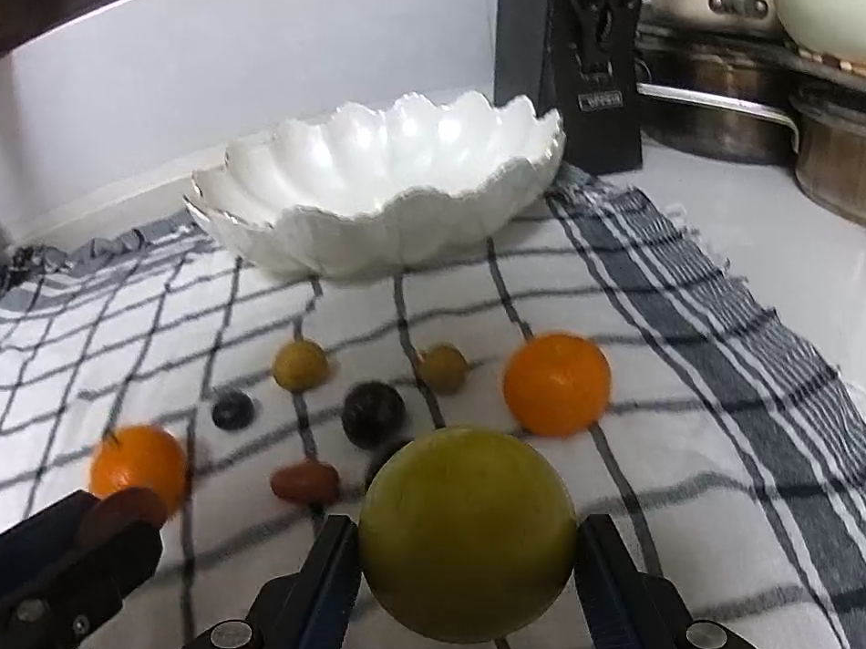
how far is it the white scalloped bowl @ (350, 194) to the knife block @ (538, 30)
Measure in mm. Format: JSON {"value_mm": 211}
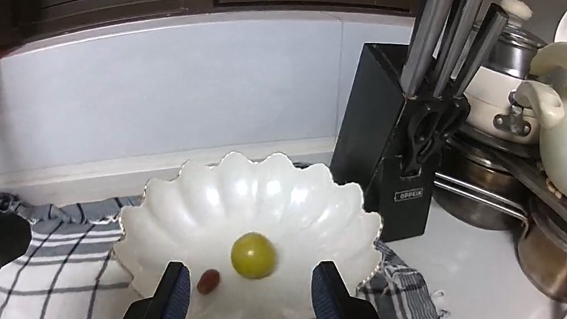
how far is it the knife block @ (371, 151) to the green round fruit @ (253, 255)
Measure in mm. Format: JSON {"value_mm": 174}
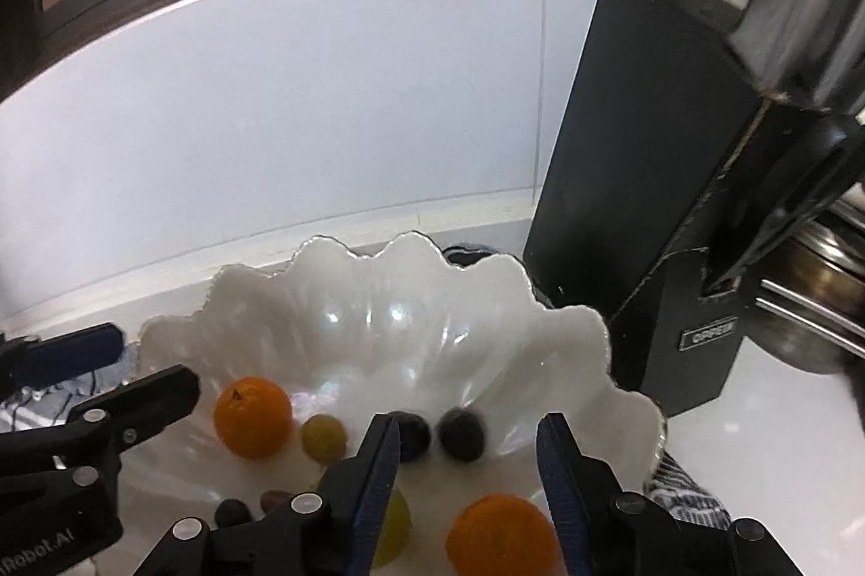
how far is it the white bowl @ (358, 336) to the dark fruit @ (460, 430)
Measure in mm. Format: JSON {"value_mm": 90}
